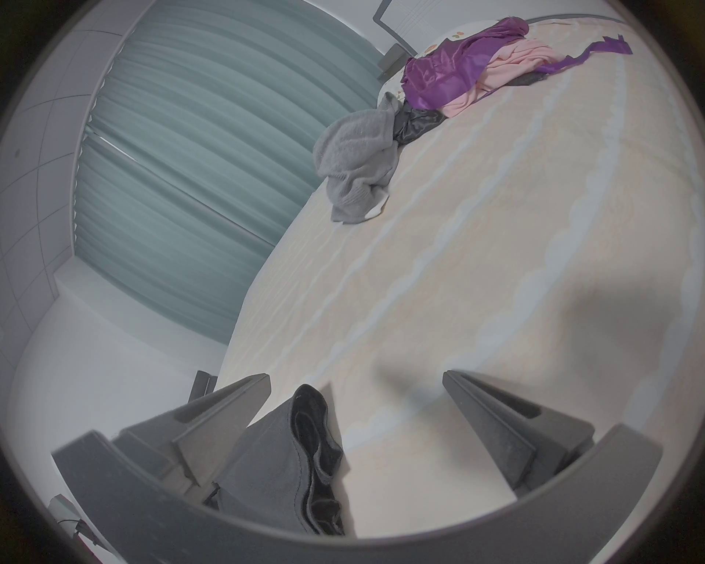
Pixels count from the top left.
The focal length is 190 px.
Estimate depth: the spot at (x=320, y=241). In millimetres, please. Around 388 millimetres
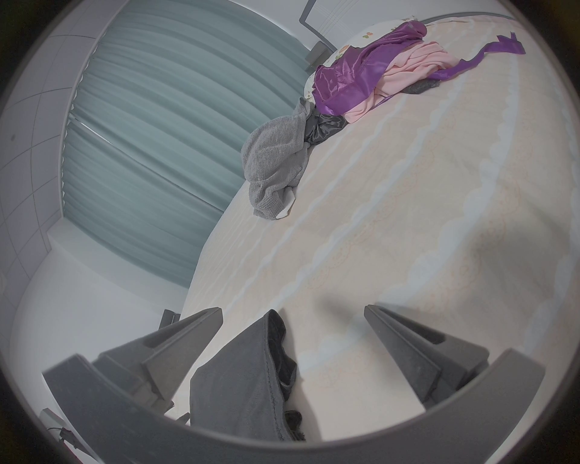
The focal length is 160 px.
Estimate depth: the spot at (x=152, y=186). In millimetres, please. Around 1244 millimetres
